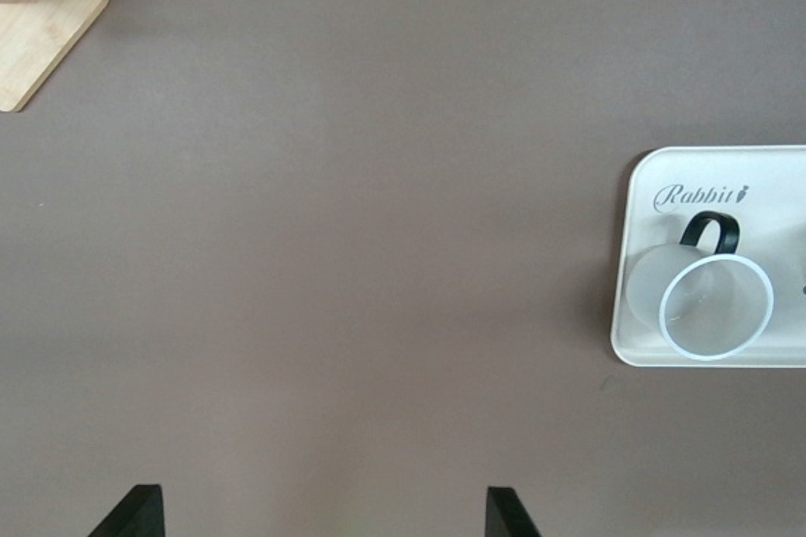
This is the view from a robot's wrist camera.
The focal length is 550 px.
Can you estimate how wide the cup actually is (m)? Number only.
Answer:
0.092
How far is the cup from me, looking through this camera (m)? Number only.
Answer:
0.544
